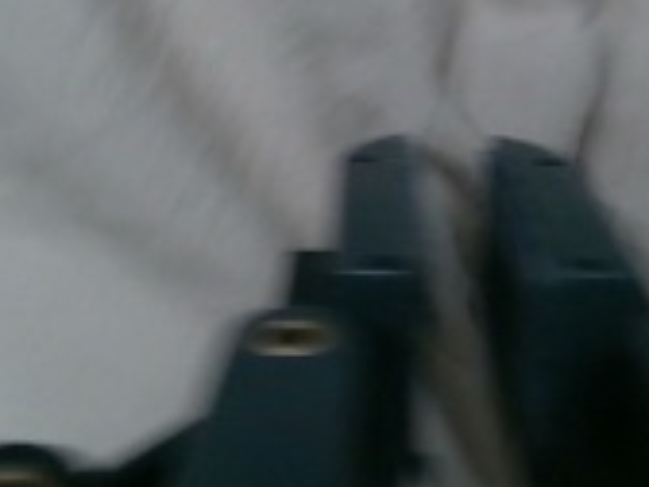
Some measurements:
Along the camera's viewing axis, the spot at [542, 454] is 8 centimeters out.
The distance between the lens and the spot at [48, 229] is 12 centimeters.
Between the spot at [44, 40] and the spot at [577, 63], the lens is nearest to the spot at [577, 63].
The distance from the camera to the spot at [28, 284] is 11 centimeters.
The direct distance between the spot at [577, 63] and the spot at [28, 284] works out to 8 centimeters.
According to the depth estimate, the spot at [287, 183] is 11 centimeters from the camera.
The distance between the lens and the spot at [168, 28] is 13 centimeters.
